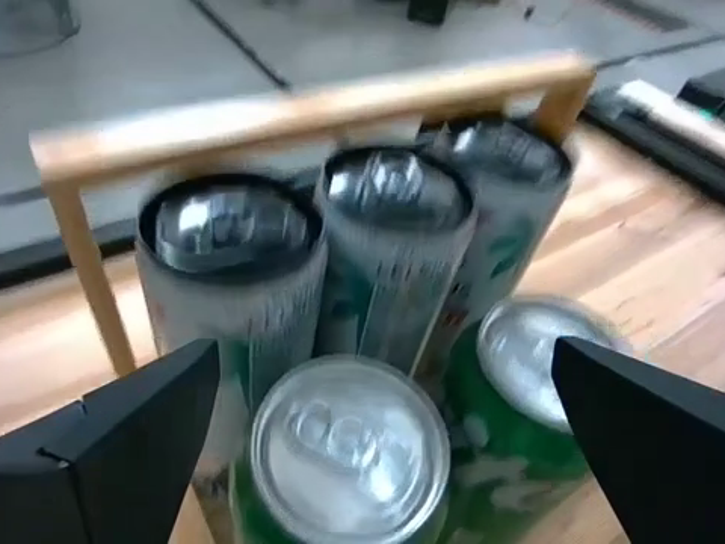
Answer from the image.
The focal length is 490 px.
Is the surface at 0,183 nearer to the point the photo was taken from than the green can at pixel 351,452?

No.

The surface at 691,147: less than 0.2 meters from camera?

No.

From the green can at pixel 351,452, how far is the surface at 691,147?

577 millimeters.

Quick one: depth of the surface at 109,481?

65 millimeters.

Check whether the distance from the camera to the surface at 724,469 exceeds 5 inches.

No.

